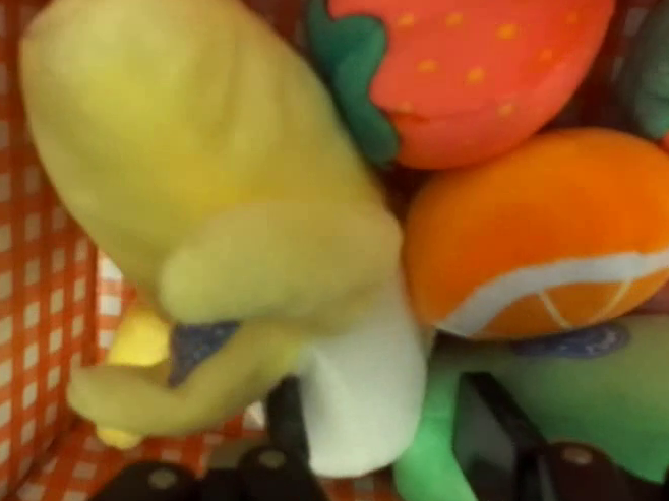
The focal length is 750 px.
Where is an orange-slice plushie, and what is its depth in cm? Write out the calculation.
Pixel: (553, 232)
Endpoints: (532, 139), (572, 329)
Size in pixels = √((572 - 532)² + (329 - 139)²) = 194 px
Actual size ≈ 3.8 cm
Depth = focal length × actual size / size in pixels = 750 × 3.8 / 194 = 14.7 cm
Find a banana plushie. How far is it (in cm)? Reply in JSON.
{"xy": [215, 181], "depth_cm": 12.3}
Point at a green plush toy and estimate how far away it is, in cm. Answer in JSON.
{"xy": [634, 387], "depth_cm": 15.2}
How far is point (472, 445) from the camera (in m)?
0.158
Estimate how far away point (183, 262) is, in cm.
12.5
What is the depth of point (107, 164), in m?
0.122
